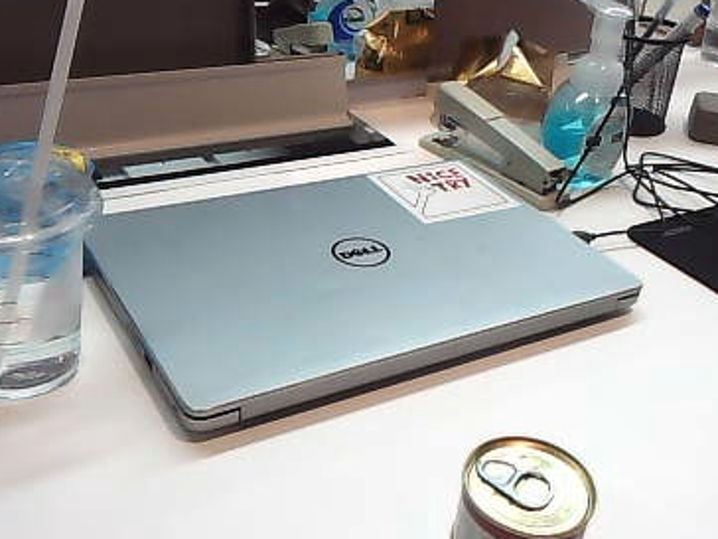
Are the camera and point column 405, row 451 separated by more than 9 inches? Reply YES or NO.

YES

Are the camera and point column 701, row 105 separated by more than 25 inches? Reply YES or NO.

YES

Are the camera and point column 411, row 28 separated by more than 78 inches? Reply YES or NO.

NO

